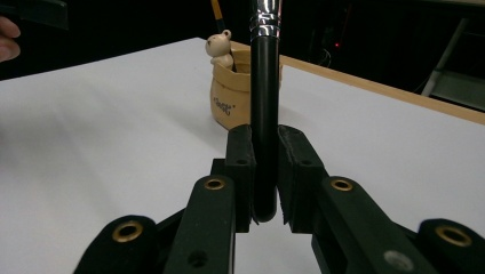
(1) How long would the black handle at x=263, y=103 be if I held it up to a ruler? (Unit: centimetres) Format: JSON
Solution: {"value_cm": 6.7}
(2) Give me the range from the camera to the black handle at x=263, y=103. (Unit: centimetres) Format: JSON
Solution: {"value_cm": 8.6}
(3) Can you measure the pot at x=229, y=96 to the black handle at x=263, y=103? (Unit: centimetres) Format: JSON
Solution: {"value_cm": 18.0}
